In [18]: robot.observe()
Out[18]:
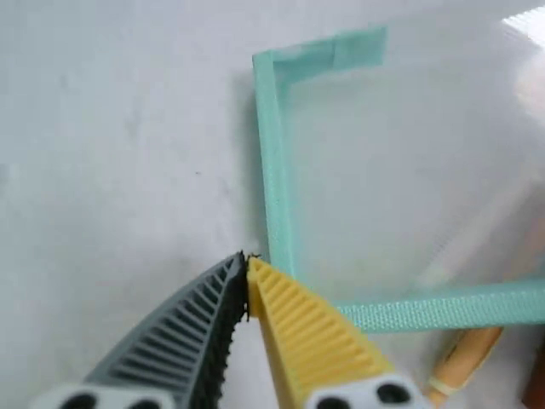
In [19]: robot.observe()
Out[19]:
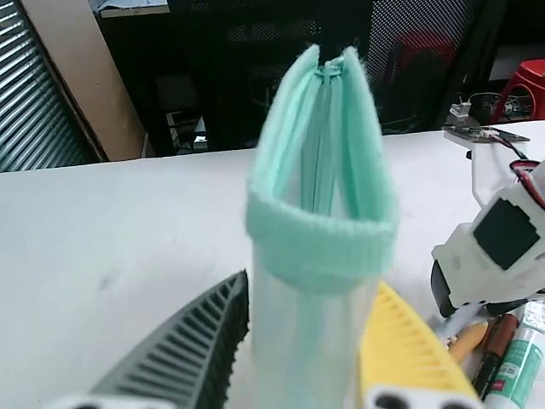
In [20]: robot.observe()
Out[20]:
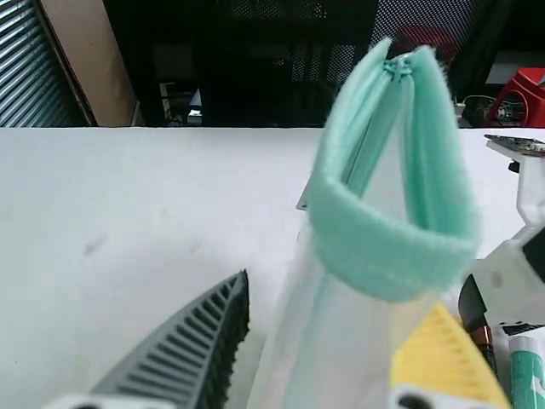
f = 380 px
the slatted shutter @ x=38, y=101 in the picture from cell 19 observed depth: 82.9 centimetres.
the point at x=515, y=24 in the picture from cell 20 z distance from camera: 152.9 centimetres.
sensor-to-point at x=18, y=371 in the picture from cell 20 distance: 24.8 centimetres.
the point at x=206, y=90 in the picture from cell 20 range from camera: 64.5 centimetres.
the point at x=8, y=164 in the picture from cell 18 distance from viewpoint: 22.0 centimetres.
